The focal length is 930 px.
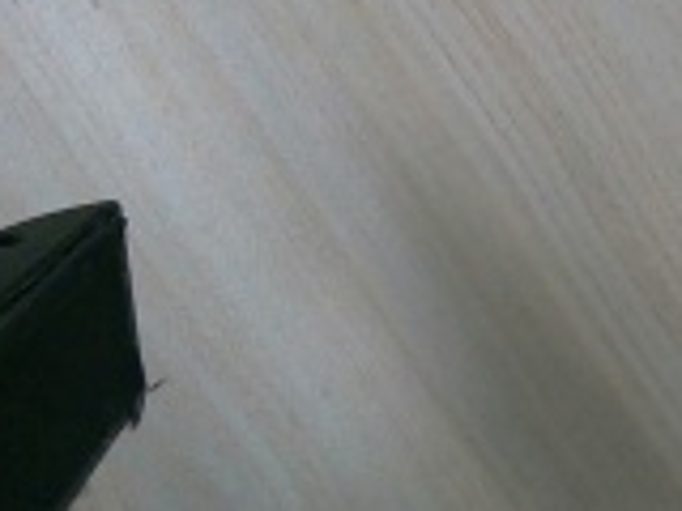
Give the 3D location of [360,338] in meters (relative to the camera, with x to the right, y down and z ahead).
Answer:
(0.004, 0.014, 0.156)

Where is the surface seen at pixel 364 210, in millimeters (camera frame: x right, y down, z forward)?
(4, -8, 154)

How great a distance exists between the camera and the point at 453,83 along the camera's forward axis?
15.0cm

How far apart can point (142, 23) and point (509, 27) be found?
6.1cm

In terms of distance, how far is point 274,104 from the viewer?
0.155 m

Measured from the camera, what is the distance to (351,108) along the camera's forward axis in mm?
153

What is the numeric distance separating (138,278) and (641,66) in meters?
0.090

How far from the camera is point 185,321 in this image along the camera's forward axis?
0.529 ft

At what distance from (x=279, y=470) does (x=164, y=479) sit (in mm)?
19

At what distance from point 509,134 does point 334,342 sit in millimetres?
45

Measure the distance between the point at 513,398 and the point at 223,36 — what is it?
0.077 meters

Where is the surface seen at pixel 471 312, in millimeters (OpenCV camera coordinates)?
(22, 9, 153)

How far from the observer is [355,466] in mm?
159

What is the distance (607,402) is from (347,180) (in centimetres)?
5.6

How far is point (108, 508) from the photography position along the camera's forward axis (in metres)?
0.166

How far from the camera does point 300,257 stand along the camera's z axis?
0.157m

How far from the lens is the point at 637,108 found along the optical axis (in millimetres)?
145

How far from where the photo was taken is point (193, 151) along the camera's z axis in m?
0.159
